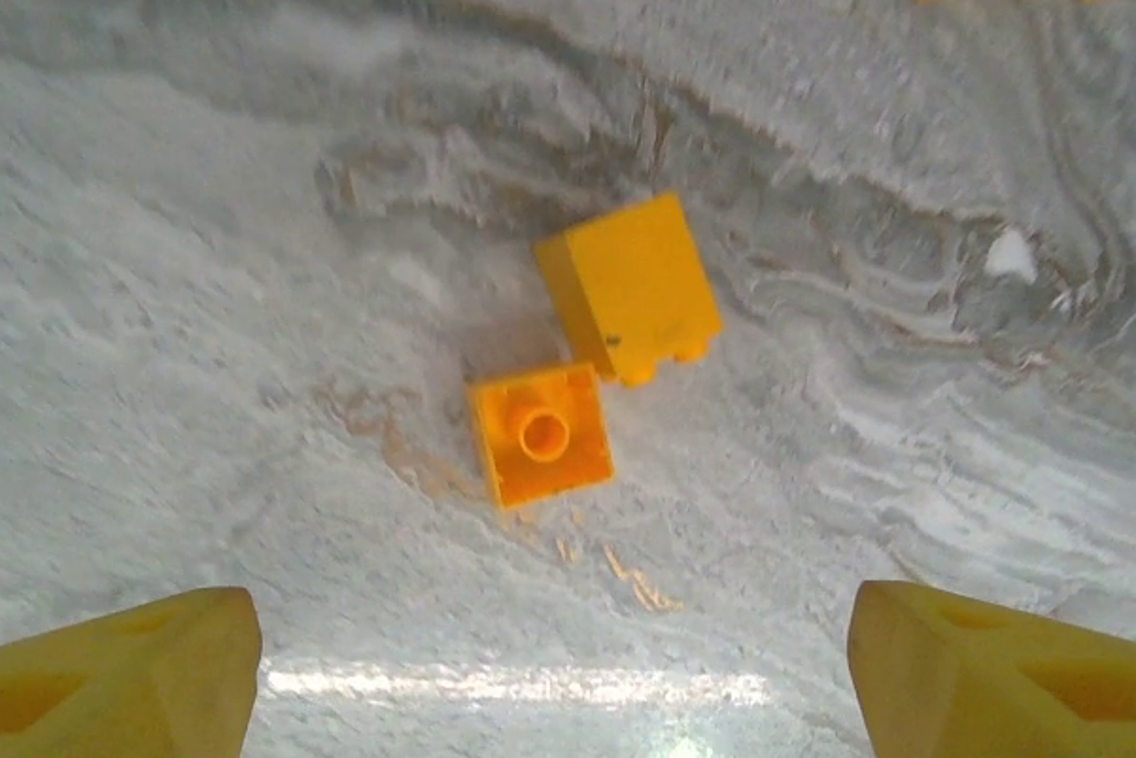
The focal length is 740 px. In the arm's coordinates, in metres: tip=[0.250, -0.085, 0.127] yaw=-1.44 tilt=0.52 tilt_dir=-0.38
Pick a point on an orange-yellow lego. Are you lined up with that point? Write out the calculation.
Orange-yellow lego: at (626, 278)
Going straight down, the gripper lands at: (438, 478)
Gap right in the image ≈ 0.042 m
Gap up in the image ≈ 0.052 m
Image right, in the arm's axes = (cos(yaw), sin(yaw)) = (cos(-1.44), sin(-1.44)) = (0.130, -0.991)
Image up, in the arm's axes = (-sin(yaw), cos(yaw)) = (0.991, 0.130)
Move = gap right · image right + gap up · image up = 0.042 · (0.130, -0.991) + 0.052 · (0.991, 0.130) = (0.057, -0.035) m
Goal = tip + move = (0.250, -0.085) + (0.057, -0.035) = (0.307, -0.120) m
Length of the move = √(0.057² + (-0.035)²) = 0.067 m
Lined up (within 0.02 m)? 0.067 ≥ 0.02, so no
